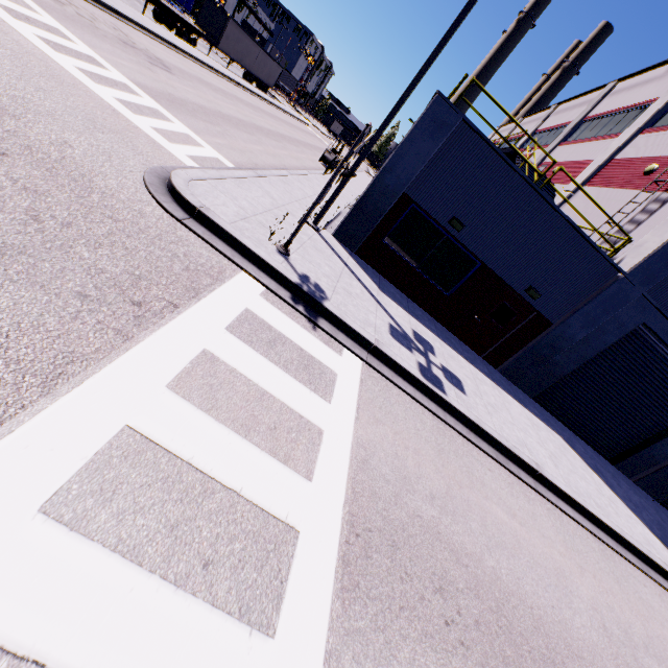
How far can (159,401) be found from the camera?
128 inches

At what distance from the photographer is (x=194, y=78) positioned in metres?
17.8

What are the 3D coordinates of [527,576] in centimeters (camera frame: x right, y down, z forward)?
(292, 366, 504)

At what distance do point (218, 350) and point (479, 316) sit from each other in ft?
34.0

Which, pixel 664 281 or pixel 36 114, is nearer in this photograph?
pixel 36 114

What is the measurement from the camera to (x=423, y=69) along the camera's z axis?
331 inches

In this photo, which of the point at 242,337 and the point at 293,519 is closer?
the point at 293,519

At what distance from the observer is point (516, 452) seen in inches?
300

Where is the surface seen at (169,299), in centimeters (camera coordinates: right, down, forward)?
(-216, -46, 438)

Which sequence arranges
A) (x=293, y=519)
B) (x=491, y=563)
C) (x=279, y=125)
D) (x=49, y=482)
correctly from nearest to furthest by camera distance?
(x=49, y=482) → (x=293, y=519) → (x=491, y=563) → (x=279, y=125)

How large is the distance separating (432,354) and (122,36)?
18072 mm

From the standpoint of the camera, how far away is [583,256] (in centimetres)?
1066

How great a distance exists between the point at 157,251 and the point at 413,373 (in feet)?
17.2

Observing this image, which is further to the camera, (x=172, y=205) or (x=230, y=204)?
(x=230, y=204)

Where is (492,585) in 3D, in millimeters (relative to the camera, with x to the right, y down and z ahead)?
(2086, 3312, 4406)

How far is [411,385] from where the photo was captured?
714cm

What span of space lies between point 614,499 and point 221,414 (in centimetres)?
1250

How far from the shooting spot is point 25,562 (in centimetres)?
198

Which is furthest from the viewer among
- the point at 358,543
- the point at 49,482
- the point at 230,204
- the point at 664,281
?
the point at 664,281

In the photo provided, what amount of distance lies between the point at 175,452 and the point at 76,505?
2.60 ft

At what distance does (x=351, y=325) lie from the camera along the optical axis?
22.3ft

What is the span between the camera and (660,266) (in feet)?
33.8

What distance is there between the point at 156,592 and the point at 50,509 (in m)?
0.89
